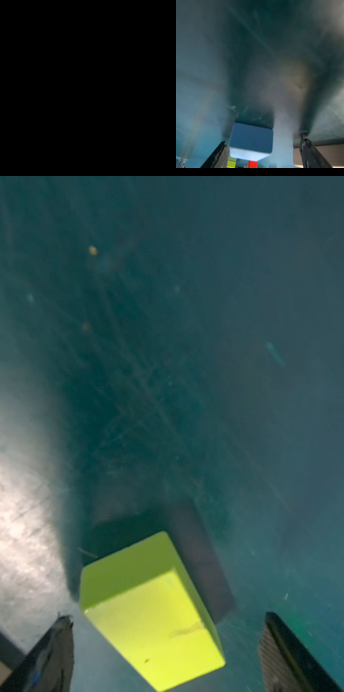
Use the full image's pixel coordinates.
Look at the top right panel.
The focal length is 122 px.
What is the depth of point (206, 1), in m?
0.028
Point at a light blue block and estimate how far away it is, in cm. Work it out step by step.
Pixel: (250, 140)
Endpoints: (229, 139), (272, 146)
Size in the image = sqrt((272 - 229)^2 + (146 - 139)^2) = 44 px
True size: about 2.9 cm
Depth = focal length * true size / size in the image = 122 * 2.9 / 44 = 8.0 cm
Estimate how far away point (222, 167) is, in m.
0.094
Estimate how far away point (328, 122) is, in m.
0.069
